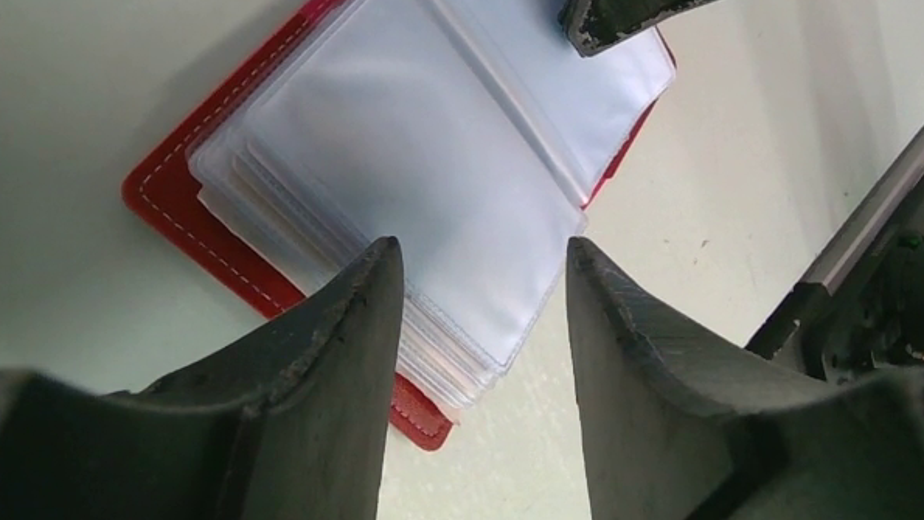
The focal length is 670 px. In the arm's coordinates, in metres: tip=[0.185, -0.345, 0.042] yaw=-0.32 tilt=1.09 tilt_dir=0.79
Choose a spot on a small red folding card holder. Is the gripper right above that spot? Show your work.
Small red folding card holder: pixel (159, 183)
Spot straight below the gripper: (427, 249)
Error right in the picture ≈ -0.059 m
Error up in the picture ≈ 0.016 m
Picture right, in the arm's axes = (cos(yaw), sin(yaw)) = (cos(-0.32), sin(-0.32)) = (0.949, -0.315)
Picture up, in the arm's axes = (-sin(yaw), cos(yaw)) = (0.315, 0.949)
Move = error right × picture right + error up × picture up = -0.059 × (0.949, -0.315) + 0.016 × (0.315, 0.949) = (-0.051, 0.034) m
Goal = tip + move = (0.185, -0.345) + (-0.051, 0.034) = (0.134, -0.311) m
Distance to move = √((-0.051)² + 0.034²) = 0.061 m
Lined up (within 0.02 m)? 0.061 ≥ 0.02, so no
